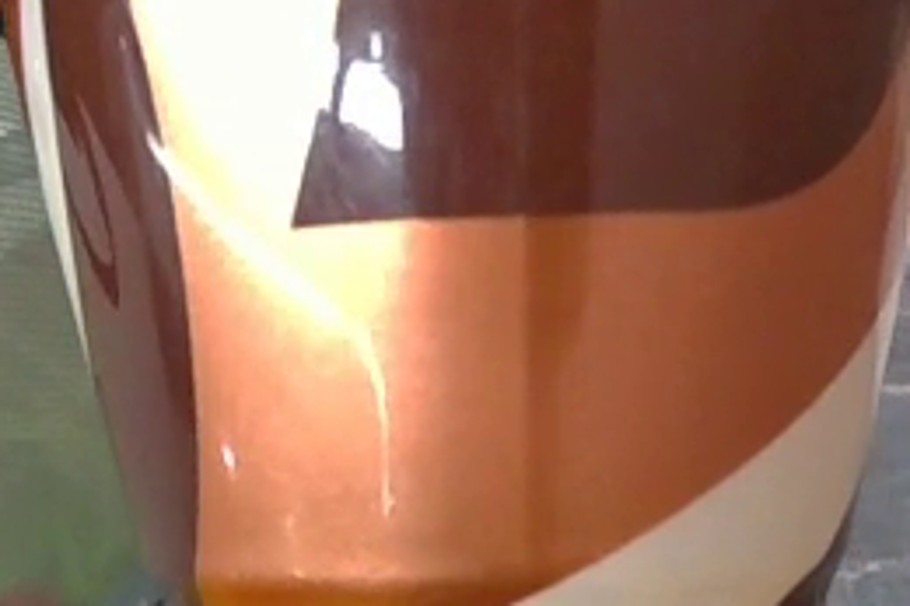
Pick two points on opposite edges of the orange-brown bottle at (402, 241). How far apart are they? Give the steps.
Actual span ≈ 4.2 cm
Endpoints: (64, 241), (904, 241)
Apparent span = 904 - 64 = 840 px
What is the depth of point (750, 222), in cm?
6.2
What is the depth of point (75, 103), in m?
0.066
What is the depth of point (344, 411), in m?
0.061
